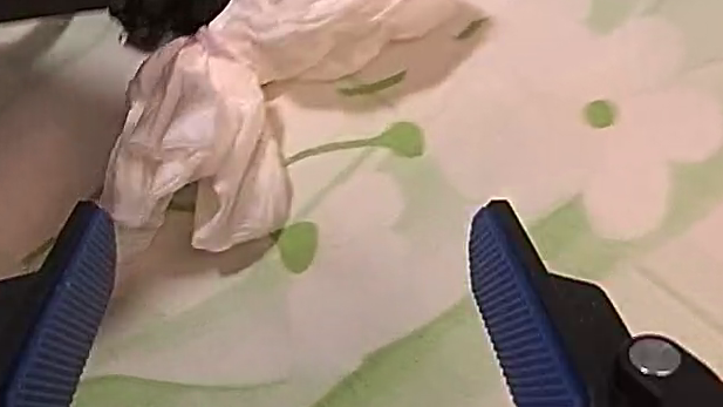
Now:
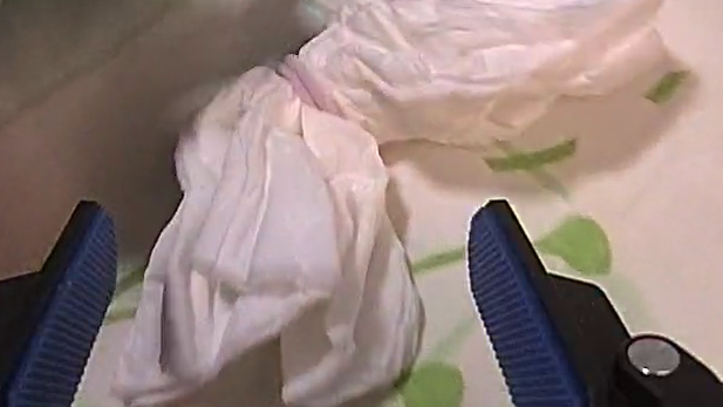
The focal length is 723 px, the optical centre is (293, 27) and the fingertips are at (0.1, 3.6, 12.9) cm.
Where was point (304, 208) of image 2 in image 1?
[201, 107]
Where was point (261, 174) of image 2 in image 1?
[176, 91]
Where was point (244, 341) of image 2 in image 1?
[161, 195]
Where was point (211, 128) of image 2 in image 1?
[148, 74]
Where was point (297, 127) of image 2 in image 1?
[204, 70]
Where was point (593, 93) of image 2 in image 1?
[410, 35]
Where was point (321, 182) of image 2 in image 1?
[217, 99]
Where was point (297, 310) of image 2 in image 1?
[191, 167]
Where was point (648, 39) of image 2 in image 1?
out of view
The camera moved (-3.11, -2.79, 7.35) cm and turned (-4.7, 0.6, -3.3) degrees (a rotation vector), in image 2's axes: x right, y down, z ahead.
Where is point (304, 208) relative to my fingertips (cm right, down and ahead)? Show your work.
Same point in image 1: (201, 107)
Lens distortion: small
Corrected for the turn = (201, 107) rotated by (4.7, -0.6, 3.3) degrees = (191, 42)
Shift in y = 42 - 208 = -166 px
Pixels from centre = 42 - 27 = 15 px
Depth = (focal length * move down - pixels from centre * move ahead) / shift = (723 * (-2.79) - 15 * 7.35) / (-166) = (-2017.17 - 110.25) / (-166) = -2127.42 / (-166) = 12.8 cm
Right of the camera = (x - centre x) * depth / focal length = (304 - 293) * 12.8 / 723 = 0.2 cm
Down from the camera = (y - centre y) * depth / focal length = (208 - 27) * 12.8 / 723 = 3.2 cm
From the fingertips = (right, down, depth) - fingertips = (0.2, 3.2, 12.8) - (0.1, 3.6, 12.9) = (0.1, -0.4, -0.1) cm
Between the fingers? yes
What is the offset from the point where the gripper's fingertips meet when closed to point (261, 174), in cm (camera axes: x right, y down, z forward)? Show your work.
Same point in image 1: (176, 91)
Lens distortion: small
Corrected for the turn = (176, 91) rotated by (4.7, -0.6, 3.3) degrees = (167, 25)
Shift in y = 25 - 174 = -149 px
Pixels from centre = 25 - 27 = -2 px
Depth = (focal length * move down - pixels from centre * move ahead) / shift = (723 * (-2.79) - (-2) * 7.35) / (-149) = (-2017.17 - (-14.7)) / (-149) = -2002.47 / (-149) = 13.4 cm
Right of the camera = (x - centre x) * depth / focal length = (261 - 293) * 13.4 / 723 = -0.6 cm
Down from the camera = (y - centre y) * depth / focal length = (174 - 27) * 13.4 / 723 = 2.7 cm
From the fingertips = (right, down, depth) - fingertips = (-0.6, 2.7, 13.4) - (0.1, 3.6, 12.9) = (-0.7, -0.9, 0.5) cm
Between the fingers? maybe
